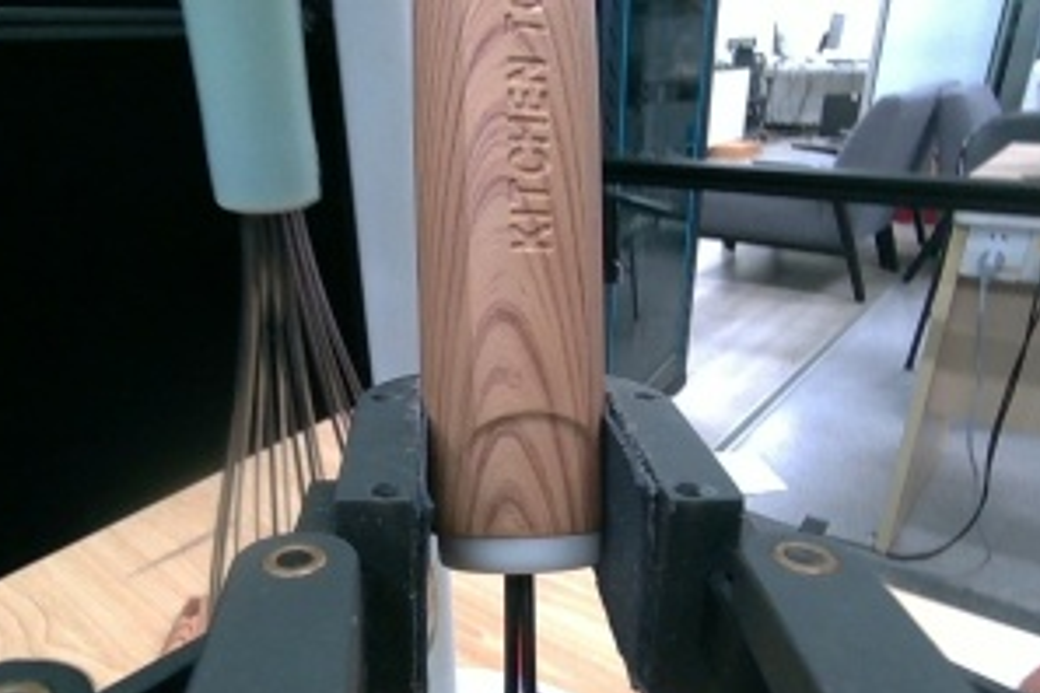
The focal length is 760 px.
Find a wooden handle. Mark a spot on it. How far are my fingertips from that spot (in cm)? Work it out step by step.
Where the fingertips would meet: pixel (523, 463), depth ~ 11.2 cm
Wooden handle: pixel (505, 50), depth ~ 9.2 cm
Forward = object depth - fingertip depth = 9.2 - 11.2 = -2.0 cm
Right of the fingertips ~ -0.4 cm
Down from the fingertips ~ -5.1 cm
Total distance = sqrt(forward**2 + right**2 + down**2) = sqrt((-2.0)**2 + (-0.4)**2 + (-5.1)**2) = 5.5 cm
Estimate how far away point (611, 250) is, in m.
1.584
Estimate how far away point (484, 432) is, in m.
0.095
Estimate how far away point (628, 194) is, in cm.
152.5
